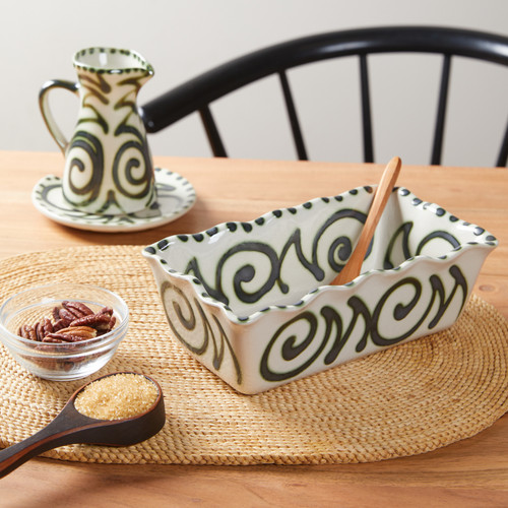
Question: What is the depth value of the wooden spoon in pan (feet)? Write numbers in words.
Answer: Four feet.

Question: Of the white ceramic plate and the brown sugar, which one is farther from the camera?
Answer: The white ceramic plate.

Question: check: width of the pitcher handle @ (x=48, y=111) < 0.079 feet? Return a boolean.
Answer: False

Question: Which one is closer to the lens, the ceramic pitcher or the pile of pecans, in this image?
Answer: The pile of pecans.

